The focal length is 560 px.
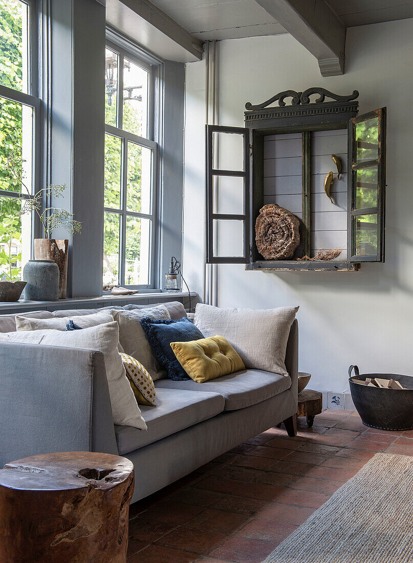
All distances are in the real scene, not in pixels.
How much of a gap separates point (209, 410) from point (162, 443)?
1.39 feet

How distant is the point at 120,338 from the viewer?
10.8ft

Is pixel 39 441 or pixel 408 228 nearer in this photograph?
pixel 39 441

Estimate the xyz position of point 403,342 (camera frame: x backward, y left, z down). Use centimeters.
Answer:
(-477, -167, 52)

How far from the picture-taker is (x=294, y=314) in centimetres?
395

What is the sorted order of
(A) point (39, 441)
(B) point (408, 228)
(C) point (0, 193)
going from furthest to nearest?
(B) point (408, 228) → (C) point (0, 193) → (A) point (39, 441)

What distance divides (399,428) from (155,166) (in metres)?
3.32

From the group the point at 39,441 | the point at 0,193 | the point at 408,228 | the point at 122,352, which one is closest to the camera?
the point at 39,441

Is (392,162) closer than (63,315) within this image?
No

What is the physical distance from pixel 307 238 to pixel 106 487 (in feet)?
12.4

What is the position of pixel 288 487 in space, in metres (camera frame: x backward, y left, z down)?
(-3.06, -0.45, 1.12)

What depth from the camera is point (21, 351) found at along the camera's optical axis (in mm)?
2291

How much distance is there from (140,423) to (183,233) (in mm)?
3501

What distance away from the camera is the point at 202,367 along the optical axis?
3.43 metres

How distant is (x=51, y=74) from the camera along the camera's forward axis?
418 centimetres

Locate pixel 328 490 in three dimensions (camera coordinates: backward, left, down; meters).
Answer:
(-3.02, -0.66, 1.12)

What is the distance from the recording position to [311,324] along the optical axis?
201 inches

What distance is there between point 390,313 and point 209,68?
2927 mm

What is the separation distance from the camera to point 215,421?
3037 millimetres

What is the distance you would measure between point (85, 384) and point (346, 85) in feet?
12.8

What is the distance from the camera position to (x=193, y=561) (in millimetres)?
2234

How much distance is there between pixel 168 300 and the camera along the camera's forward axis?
514 cm

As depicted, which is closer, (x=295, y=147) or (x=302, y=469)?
(x=302, y=469)
